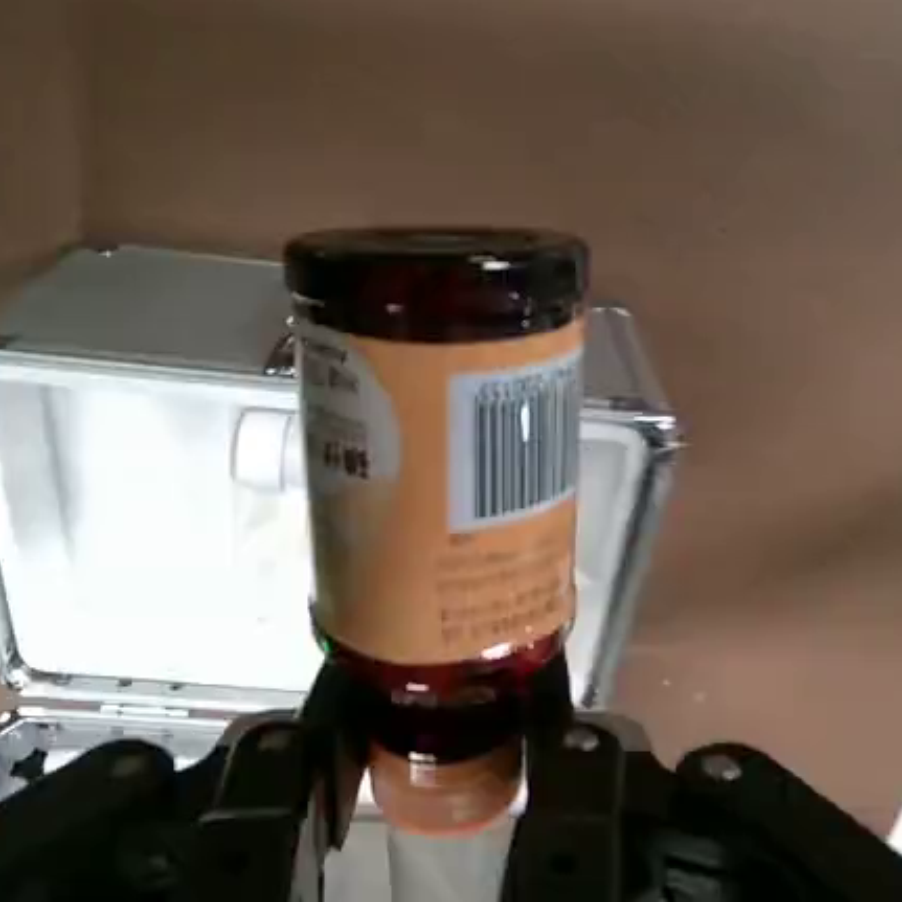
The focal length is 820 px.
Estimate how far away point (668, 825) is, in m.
0.099
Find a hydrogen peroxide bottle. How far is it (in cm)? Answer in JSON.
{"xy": [438, 335], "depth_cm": 10.1}
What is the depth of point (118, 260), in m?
0.336
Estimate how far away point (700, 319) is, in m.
0.382
